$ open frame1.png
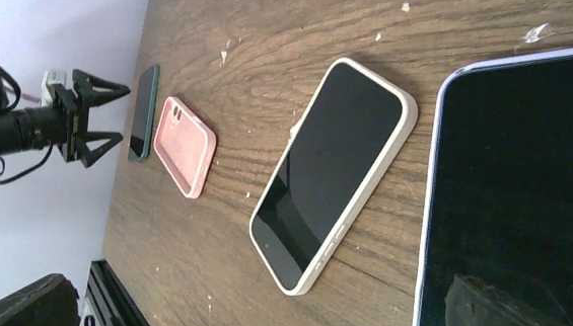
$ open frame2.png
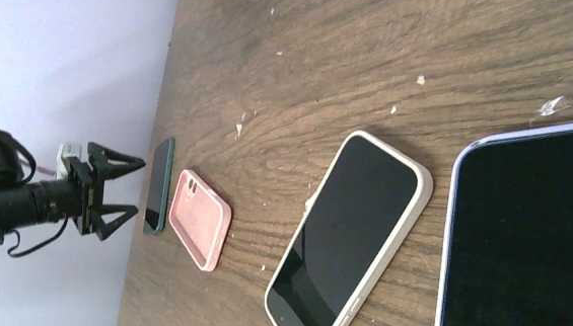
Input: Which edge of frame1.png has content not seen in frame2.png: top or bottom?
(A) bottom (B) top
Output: (A)
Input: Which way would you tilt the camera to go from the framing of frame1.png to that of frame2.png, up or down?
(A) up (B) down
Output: (A)
